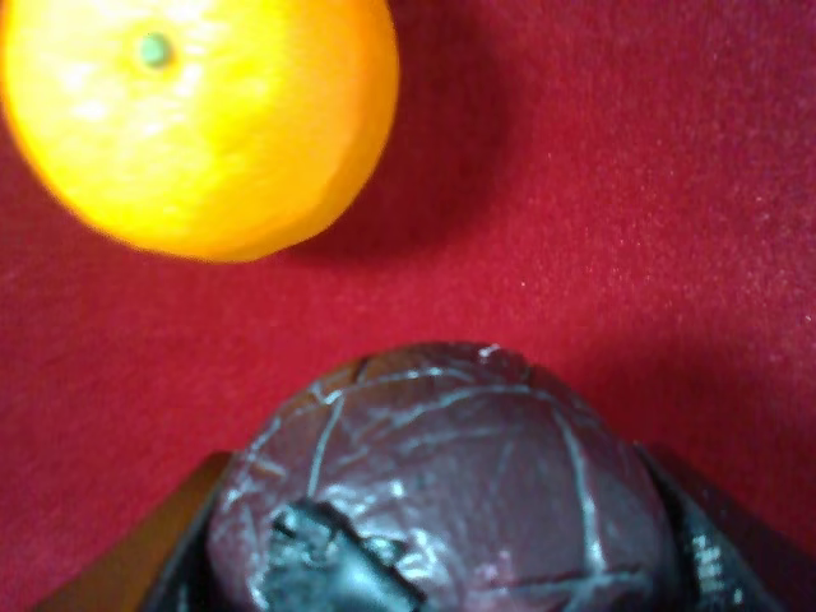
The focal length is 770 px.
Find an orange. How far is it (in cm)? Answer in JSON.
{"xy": [198, 121], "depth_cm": 13.1}
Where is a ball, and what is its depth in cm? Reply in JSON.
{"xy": [446, 485], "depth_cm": 7.8}
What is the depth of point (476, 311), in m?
0.204
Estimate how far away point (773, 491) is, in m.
0.208
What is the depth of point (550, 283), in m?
0.203
